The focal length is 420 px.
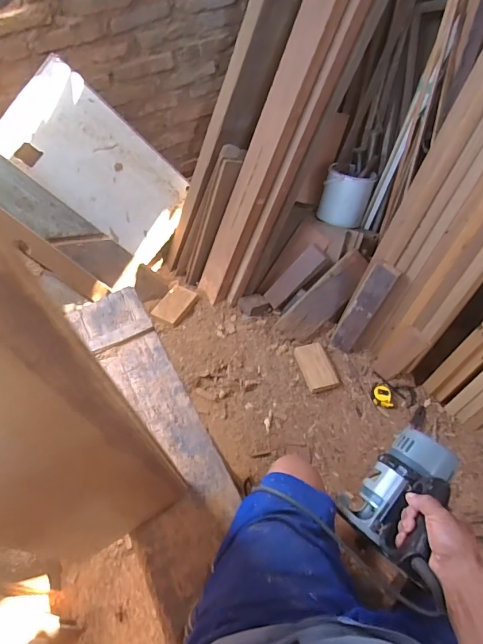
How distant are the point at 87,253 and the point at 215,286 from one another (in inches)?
18.28

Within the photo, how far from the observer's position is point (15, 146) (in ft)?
4.175

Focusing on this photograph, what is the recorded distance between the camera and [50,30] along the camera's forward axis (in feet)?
3.865

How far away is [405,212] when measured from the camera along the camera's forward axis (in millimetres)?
1176

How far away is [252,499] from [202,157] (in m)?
1.223

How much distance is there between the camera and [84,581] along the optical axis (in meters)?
1.039

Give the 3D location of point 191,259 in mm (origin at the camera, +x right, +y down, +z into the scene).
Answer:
(-196, -248, 1641)

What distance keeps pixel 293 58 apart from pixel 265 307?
0.804 meters

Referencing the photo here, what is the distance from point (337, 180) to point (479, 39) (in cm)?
53.4

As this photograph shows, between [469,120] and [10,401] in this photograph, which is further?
[469,120]

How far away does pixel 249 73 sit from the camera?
128.8 centimetres

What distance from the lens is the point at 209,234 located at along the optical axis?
61.11 inches

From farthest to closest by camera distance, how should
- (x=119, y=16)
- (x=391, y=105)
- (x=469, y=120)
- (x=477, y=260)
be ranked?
(x=391, y=105) → (x=119, y=16) → (x=477, y=260) → (x=469, y=120)

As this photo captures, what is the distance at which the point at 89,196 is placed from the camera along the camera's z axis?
4.793ft

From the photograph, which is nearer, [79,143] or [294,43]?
[294,43]

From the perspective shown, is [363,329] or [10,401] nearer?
[10,401]

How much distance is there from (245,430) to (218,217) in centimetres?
75.5

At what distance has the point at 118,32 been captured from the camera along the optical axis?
1260mm

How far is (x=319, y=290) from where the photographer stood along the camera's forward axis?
1470 mm

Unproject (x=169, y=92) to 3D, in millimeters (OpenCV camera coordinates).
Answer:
(-250, -802, 1456)

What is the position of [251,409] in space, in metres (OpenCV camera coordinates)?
(0.034, 0.293, 1.393)

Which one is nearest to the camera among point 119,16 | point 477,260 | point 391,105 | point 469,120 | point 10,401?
point 10,401

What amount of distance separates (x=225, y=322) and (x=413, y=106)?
92.6cm
